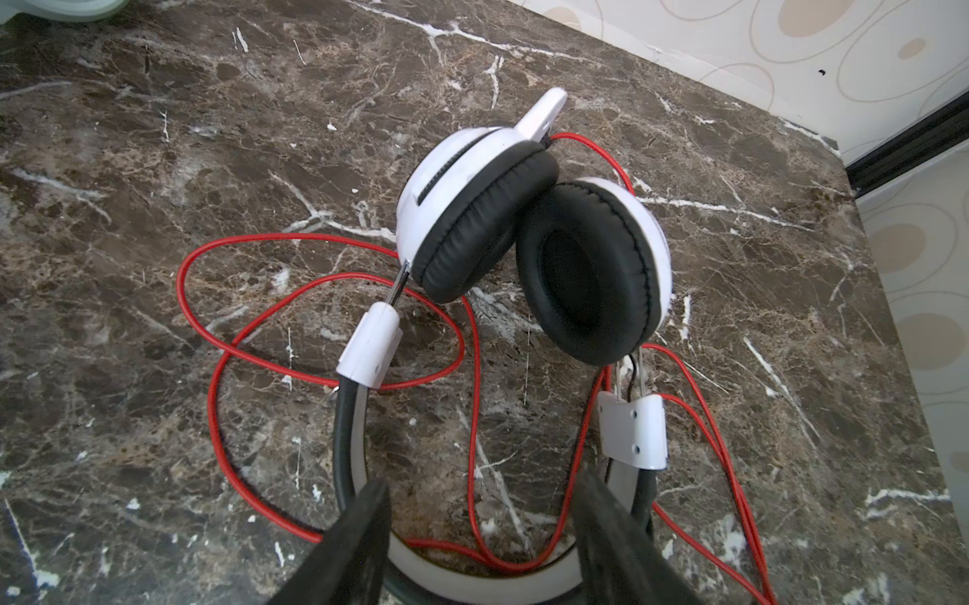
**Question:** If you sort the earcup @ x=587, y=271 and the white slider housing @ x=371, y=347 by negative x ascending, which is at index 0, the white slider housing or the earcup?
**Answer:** The earcup

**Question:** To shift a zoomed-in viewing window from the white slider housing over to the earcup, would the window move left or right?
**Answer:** Right

